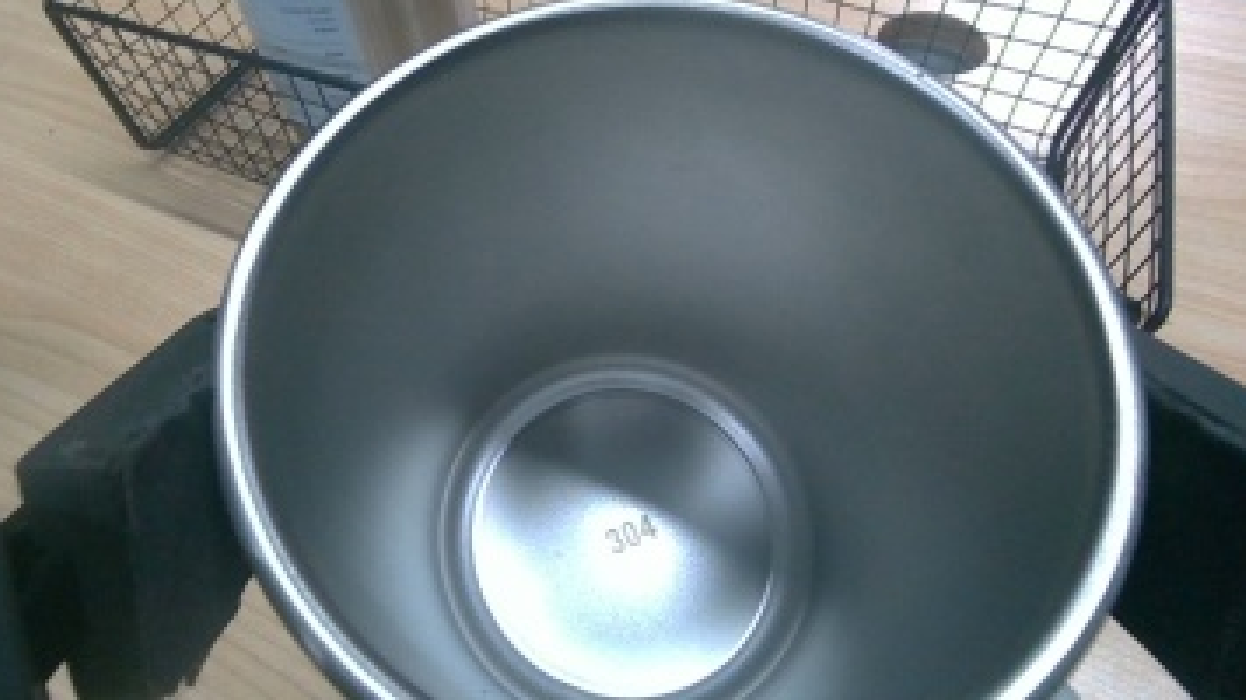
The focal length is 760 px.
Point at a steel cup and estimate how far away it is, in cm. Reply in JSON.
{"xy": [680, 369], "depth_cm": 11.4}
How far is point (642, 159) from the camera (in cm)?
9.3
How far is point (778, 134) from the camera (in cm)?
8.7
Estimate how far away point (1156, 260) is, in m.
0.18
